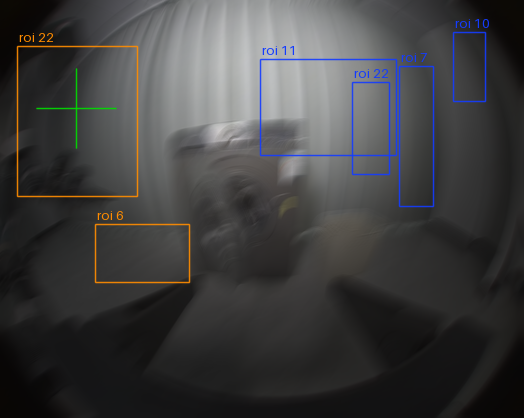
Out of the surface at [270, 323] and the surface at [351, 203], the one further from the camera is the surface at [351, 203].
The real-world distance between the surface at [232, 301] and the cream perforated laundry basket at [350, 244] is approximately 0.683 metres.
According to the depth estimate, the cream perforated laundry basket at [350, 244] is 0.649 metres from the camera.
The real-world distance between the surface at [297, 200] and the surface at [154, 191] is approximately 1.269 metres.
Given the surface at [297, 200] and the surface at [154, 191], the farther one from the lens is the surface at [154, 191].
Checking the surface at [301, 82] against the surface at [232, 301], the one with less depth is the surface at [232, 301].
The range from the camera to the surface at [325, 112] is 0.935 metres.
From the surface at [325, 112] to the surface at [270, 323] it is 1.430 metres.
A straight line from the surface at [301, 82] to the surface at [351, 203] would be 1.125 metres long.
